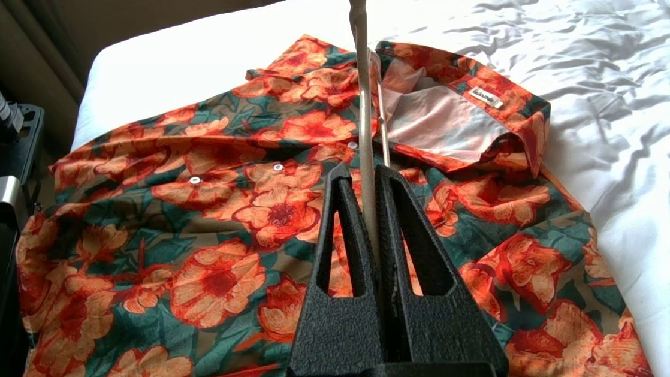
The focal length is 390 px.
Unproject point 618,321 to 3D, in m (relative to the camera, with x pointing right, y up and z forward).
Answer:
(0.232, -0.109, 0.310)

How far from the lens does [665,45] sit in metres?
0.62

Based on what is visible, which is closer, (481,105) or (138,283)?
(138,283)

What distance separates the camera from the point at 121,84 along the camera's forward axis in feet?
2.29

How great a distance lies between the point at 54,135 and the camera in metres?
1.36

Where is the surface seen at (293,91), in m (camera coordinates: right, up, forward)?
(-0.066, 0.155, 0.618)

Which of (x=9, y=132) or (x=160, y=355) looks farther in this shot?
(x=9, y=132)

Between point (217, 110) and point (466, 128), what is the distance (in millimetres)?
364

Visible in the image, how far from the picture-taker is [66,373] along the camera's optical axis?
35.2cm

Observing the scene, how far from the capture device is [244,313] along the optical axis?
35.3 centimetres

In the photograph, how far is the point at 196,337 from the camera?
0.34 metres

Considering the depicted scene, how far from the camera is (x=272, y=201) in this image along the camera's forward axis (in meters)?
0.47

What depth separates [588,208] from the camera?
40.7 centimetres

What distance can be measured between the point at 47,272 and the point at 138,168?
0.525ft

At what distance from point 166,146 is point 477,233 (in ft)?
1.36

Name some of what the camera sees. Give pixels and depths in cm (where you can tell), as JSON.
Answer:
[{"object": "hanger wire", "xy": [364, 94]}, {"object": "shirt", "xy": [223, 214], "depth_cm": 45.5}]

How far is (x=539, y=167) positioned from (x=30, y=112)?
803 mm
